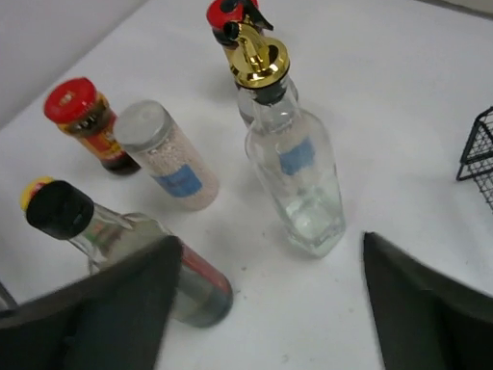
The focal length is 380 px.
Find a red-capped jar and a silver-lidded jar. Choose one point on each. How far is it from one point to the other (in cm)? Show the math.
Red-capped jar: pixel (77, 108), depth ~ 43.2 cm
Silver-lidded jar: pixel (148, 134), depth ~ 36.8 cm
Difference in the image plane ~ 11.3 cm
Depth difference = 43.2 - 36.8 = 6.4 cm
Total distance = sqrt(difference in the image plane**2 + depth difference**2) = sqrt(11.3**2 + 6.4**2) = 13.0 cm
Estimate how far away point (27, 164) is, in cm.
59.5
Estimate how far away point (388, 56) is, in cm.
54.7
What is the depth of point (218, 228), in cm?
47.0
